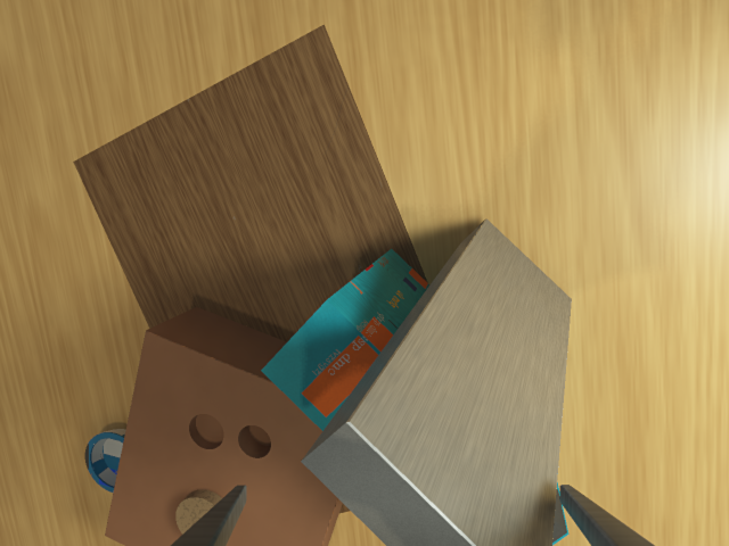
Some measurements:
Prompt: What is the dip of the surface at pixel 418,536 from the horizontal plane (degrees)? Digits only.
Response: 13

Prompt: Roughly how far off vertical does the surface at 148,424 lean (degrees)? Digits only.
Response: 90

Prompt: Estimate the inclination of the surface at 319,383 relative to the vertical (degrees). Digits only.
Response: 90

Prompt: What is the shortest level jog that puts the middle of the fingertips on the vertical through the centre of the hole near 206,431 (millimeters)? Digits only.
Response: 152

